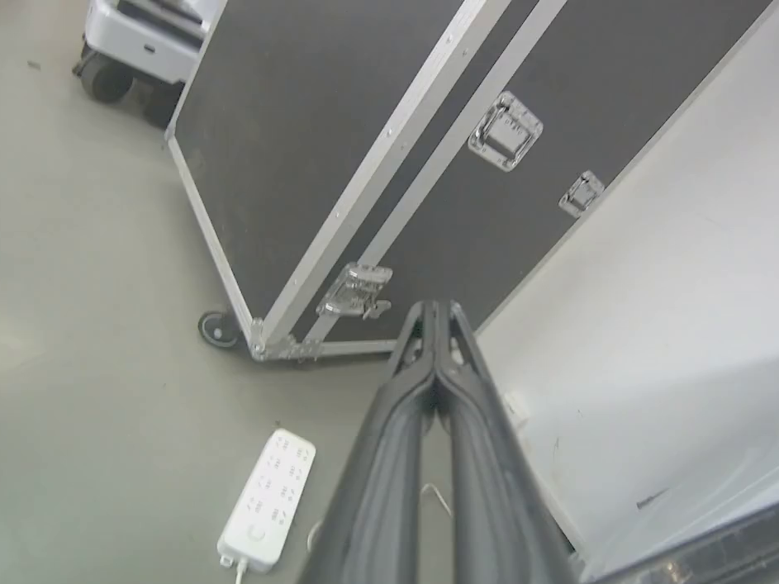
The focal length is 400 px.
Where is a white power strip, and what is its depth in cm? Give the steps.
Location: (265, 499)
Endpoints: (239, 567), (303, 439)
Span in the image = √((303 − 239)² + (567 − 439)²) = 143 px
True span ≈ 25.6 cm
Distance from the camera = focal length × true span / span in the image = 400 × 25.6 / 143 = 71.6 cm
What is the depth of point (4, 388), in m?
0.59
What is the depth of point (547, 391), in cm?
114.0
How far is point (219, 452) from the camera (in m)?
0.74
